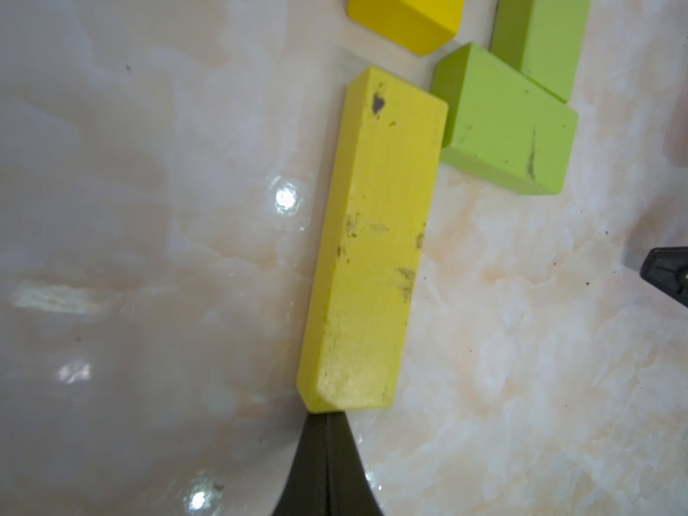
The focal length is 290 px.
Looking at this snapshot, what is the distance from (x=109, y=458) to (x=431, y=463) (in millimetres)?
119

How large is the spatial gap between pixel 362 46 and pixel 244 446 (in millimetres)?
121

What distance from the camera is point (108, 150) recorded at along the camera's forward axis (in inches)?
2.50

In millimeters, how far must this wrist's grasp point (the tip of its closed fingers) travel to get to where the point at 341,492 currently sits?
35

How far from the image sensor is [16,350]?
0.202 ft

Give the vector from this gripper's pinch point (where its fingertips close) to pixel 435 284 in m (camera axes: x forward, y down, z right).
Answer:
(0.019, -0.039, 0.041)

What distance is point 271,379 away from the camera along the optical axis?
9.0 cm

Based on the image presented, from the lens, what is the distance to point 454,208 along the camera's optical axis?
113 millimetres

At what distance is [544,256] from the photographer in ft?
0.470

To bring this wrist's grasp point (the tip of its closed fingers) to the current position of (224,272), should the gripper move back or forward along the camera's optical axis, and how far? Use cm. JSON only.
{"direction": "back", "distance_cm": 1.7}

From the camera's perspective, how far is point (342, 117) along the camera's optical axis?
0.286ft

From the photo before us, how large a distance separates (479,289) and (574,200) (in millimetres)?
71

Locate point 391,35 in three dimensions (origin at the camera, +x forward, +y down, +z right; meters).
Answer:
(0.088, -0.063, 0.014)

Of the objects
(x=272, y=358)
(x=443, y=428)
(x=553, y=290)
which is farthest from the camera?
(x=553, y=290)

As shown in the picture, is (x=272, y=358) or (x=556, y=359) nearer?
(x=272, y=358)

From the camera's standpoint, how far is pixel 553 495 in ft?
0.591

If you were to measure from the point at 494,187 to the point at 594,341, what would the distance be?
12.2 cm

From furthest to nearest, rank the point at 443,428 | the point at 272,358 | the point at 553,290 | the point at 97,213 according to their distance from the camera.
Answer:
1. the point at 553,290
2. the point at 443,428
3. the point at 272,358
4. the point at 97,213

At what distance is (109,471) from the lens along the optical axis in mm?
74

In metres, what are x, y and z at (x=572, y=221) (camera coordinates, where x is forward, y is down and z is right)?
(0.149, -0.017, 0.112)

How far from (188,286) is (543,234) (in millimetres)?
151

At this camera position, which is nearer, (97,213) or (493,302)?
(97,213)

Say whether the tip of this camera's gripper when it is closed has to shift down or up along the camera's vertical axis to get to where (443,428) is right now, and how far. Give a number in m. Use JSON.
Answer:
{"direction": "down", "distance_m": 0.021}

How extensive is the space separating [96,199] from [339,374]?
0.073 metres

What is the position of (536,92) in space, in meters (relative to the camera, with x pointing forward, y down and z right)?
(0.103, -0.054, 0.066)

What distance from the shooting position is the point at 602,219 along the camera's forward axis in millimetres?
161
